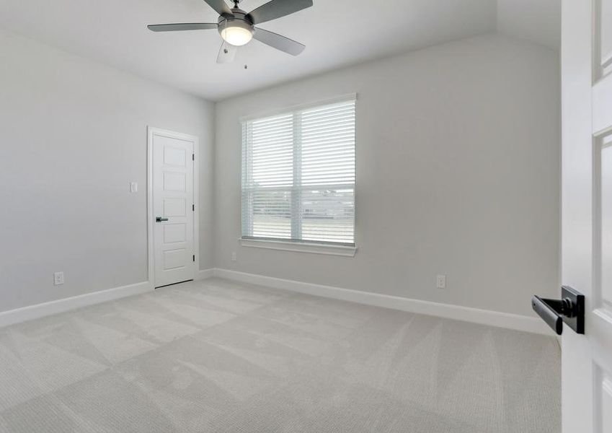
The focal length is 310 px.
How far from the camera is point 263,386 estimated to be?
1.96 metres

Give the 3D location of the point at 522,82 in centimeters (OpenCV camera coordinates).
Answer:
(195, -120, 280)

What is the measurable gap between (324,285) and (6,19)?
4116mm

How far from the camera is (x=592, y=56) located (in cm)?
60

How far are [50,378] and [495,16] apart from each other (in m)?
4.37

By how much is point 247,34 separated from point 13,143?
258 cm

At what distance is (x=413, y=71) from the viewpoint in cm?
333

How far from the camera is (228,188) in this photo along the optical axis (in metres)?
4.94

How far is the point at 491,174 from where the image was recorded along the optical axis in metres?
2.95

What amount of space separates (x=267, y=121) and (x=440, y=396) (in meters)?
3.83

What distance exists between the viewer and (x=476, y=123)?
3008 mm

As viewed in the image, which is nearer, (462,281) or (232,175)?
(462,281)

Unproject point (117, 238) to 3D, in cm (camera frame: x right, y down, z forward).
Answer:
(-234, 27, 387)

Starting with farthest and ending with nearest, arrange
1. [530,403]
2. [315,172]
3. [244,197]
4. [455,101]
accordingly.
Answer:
[244,197], [315,172], [455,101], [530,403]

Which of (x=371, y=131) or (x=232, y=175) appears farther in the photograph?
(x=232, y=175)

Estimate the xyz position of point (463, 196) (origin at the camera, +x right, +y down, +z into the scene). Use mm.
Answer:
(1563, -196, 3082)

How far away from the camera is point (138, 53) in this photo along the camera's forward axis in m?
3.42

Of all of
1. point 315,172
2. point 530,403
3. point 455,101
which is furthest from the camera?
point 315,172

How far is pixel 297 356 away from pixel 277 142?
116 inches

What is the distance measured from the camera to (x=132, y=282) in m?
4.02

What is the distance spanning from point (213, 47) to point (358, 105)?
171 cm

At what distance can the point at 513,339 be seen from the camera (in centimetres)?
264
